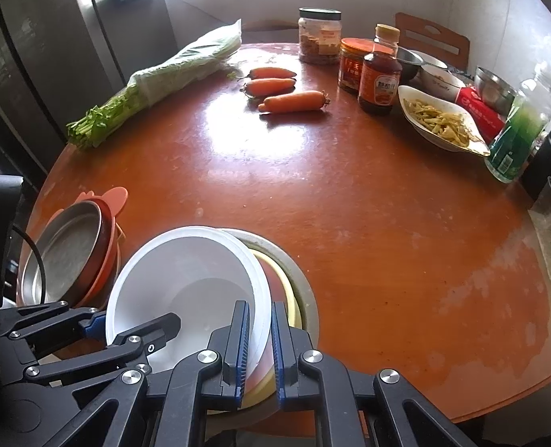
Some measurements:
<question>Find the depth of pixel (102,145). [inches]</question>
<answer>13.8 inches</answer>
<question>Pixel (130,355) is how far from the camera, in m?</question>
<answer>0.091 metres</answer>
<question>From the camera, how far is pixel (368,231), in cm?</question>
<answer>23.7 centimetres</answer>
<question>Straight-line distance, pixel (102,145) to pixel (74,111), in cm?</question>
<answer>80.2 centimetres</answer>
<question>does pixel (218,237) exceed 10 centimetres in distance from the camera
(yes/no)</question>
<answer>Yes</answer>
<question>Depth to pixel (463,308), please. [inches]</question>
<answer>7.3 inches</answer>
